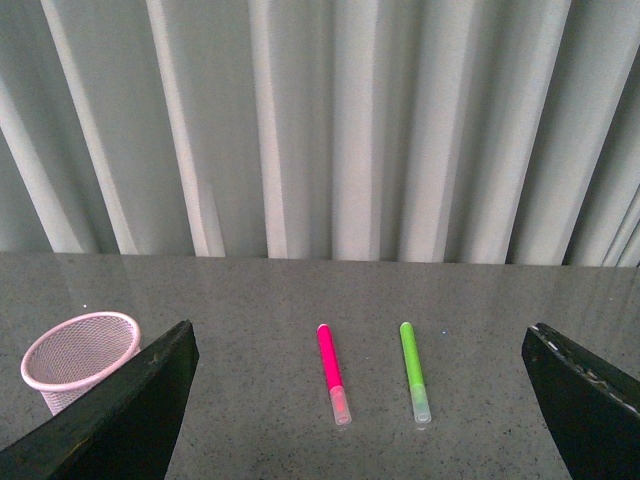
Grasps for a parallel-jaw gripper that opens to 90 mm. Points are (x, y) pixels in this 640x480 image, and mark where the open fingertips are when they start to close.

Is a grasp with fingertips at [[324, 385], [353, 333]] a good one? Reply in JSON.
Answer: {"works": false, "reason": "slips"}

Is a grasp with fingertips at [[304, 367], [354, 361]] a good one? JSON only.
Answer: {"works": true}

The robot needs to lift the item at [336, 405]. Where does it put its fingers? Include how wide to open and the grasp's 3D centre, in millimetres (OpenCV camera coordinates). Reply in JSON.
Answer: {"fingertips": [[314, 373], [347, 369]], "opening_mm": 36, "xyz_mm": [12, 140, 441]}

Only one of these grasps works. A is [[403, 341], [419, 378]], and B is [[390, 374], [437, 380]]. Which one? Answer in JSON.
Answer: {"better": "B", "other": "too_narrow"}

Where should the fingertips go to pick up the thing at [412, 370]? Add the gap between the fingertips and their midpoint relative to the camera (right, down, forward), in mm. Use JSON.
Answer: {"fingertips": [[395, 369], [428, 369]], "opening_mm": 36, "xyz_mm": [102, 139, 442]}

